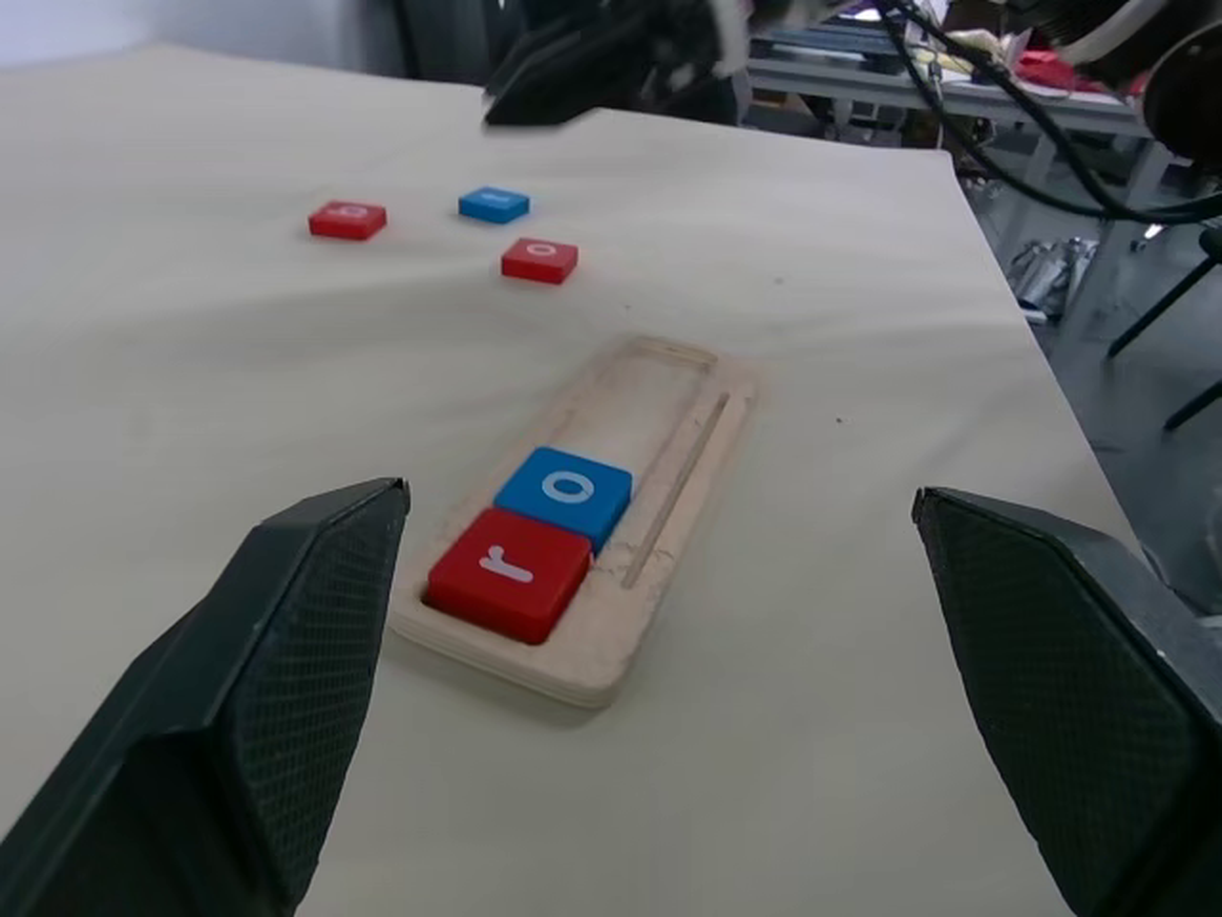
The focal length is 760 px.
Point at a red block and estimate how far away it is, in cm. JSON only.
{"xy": [510, 574], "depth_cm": 16.2}
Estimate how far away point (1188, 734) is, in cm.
5.6
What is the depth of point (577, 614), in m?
0.161
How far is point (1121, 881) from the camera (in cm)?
6.2
